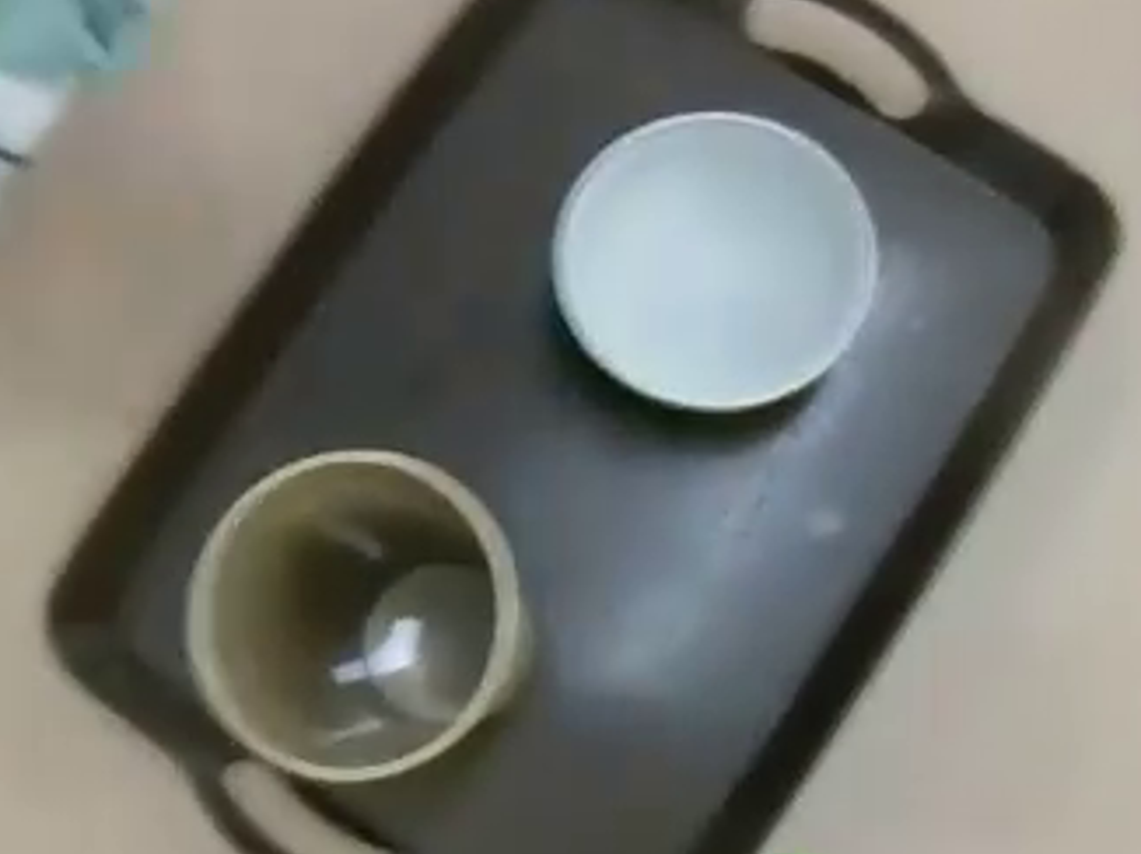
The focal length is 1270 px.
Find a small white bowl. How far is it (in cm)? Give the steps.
Pixel: (712, 239)
Edge pixels: (554, 262), (876, 262)
Apparent span = 876 - 554 = 322 px
Physical span ≈ 11.8 cm
Distance = focal length * physical span / apparent span = 1270 * 11.8 / 322 = 46.5 cm
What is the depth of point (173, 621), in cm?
51.0
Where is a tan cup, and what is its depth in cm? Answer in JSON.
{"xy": [292, 603], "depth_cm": 41.2}
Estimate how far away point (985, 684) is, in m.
0.471
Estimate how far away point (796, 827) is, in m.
0.473
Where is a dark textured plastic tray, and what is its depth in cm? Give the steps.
Pixel: (719, 568)
Edge pixels: (288, 250), (882, 646)
Apparent span = sqrt((882 - 288)^2 + (646 - 250)^2) = 714 px
Physical span ≈ 28.4 cm
Distance = focal length * physical span / apparent span = 1270 * 28.4 / 714 = 50.5 cm
